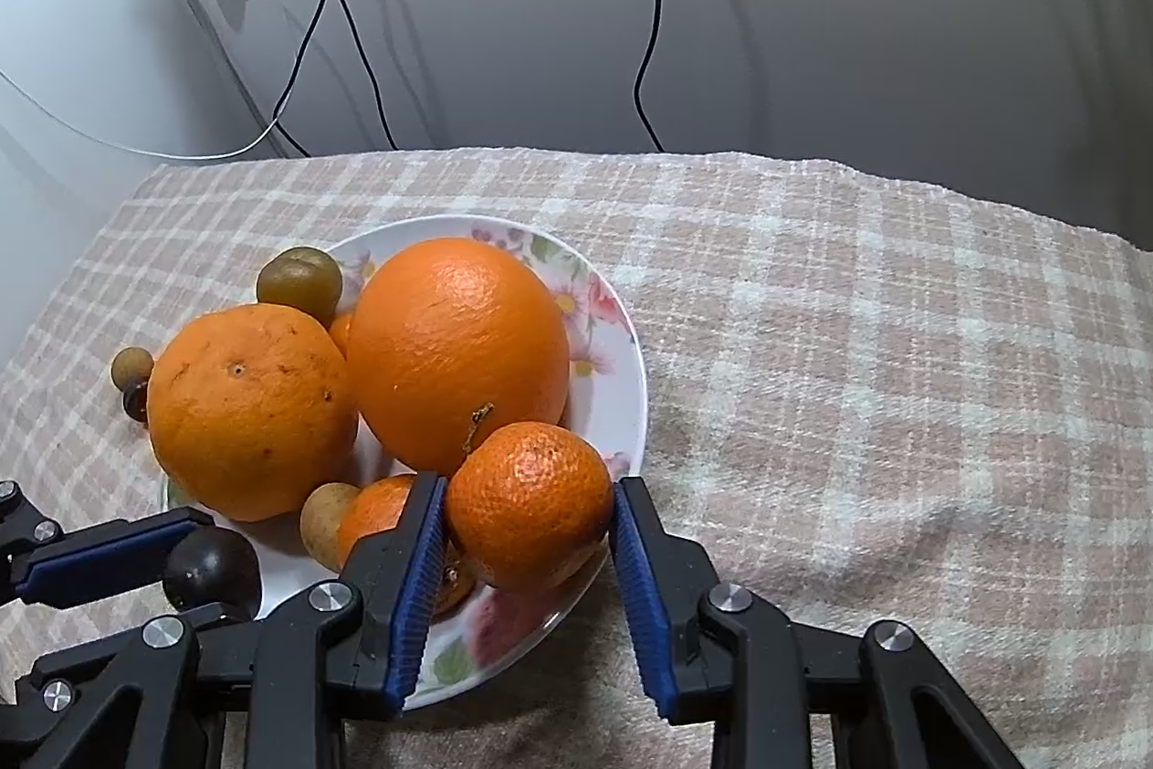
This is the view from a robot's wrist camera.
**The mandarin width?**
1.3 in.

**The checked cloth — depth?**
6.5 in.

